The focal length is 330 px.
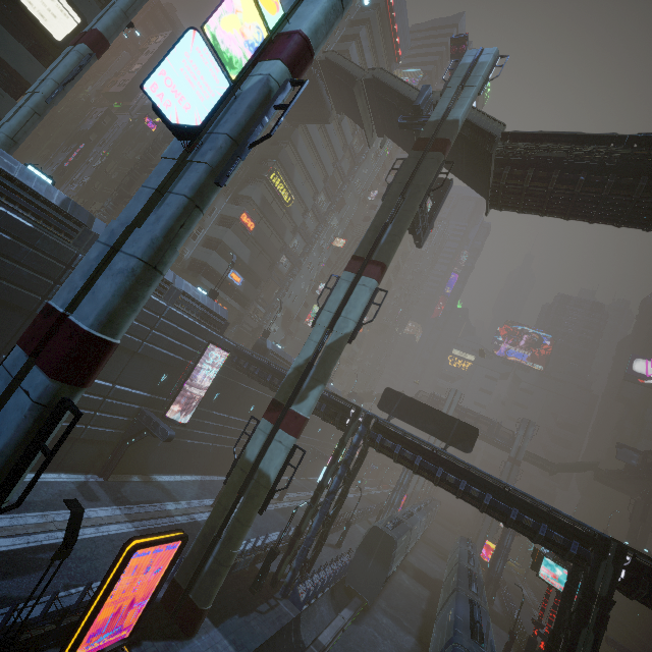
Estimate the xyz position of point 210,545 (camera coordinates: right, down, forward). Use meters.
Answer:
(-5.21, 9.89, 14.69)

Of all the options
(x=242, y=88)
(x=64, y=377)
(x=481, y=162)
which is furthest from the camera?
(x=481, y=162)

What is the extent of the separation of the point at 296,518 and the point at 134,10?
40.1m

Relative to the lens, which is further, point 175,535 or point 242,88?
point 175,535

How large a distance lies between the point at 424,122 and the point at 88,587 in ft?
97.9

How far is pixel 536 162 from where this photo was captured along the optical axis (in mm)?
19141

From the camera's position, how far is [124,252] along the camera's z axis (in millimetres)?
7242

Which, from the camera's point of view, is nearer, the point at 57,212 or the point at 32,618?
the point at 32,618

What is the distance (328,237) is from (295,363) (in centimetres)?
4301

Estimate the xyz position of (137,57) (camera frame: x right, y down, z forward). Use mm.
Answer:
(-29981, -42587, 51719)

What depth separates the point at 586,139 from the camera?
17.5 m

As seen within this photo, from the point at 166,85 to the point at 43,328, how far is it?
5.88 metres

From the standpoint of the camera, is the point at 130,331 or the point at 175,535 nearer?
the point at 175,535

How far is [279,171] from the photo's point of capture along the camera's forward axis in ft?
128

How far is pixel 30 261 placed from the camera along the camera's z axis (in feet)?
50.4

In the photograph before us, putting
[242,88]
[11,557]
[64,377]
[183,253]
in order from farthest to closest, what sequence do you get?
[183,253], [11,557], [242,88], [64,377]

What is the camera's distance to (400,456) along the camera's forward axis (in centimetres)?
2048

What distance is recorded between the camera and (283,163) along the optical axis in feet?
127

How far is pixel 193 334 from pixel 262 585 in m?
16.7

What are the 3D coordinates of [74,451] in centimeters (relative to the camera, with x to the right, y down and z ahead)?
(-1557, 780, 2022)

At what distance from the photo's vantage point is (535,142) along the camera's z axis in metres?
18.8

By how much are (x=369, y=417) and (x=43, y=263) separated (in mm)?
19890

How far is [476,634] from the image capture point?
1581 centimetres
